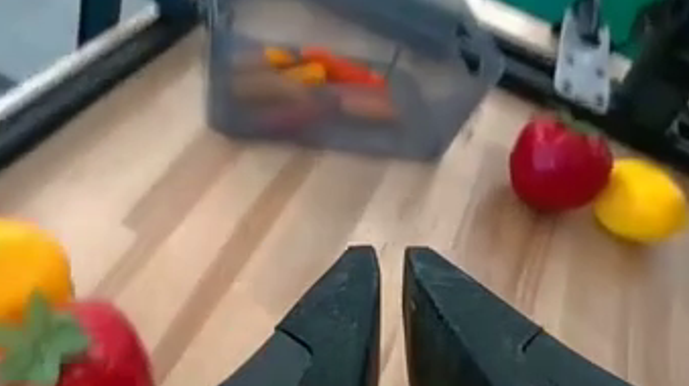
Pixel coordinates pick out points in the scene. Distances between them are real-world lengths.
Distance of pixel (37, 90) relative to pixel (39, 3)?
around 1.824 m

Distance of pixel (47, 196) relative to pixel (383, 151)?
around 0.218 m

Distance of pixel (157, 220) relative to pixel (476, 169)?
around 0.237 m

From where the camera stands, is pixel (47, 196) or pixel (1, 230) closer?
pixel (1, 230)

Depth of pixel (37, 90) from the viewer?
around 0.387 m

Pixel (383, 151) nearer to the lens than pixel (157, 220)?
no

please estimate depth for pixel (476, 169)
around 0.487 m

Is the separation between pixel (39, 3) and the camera under 1 m?
no

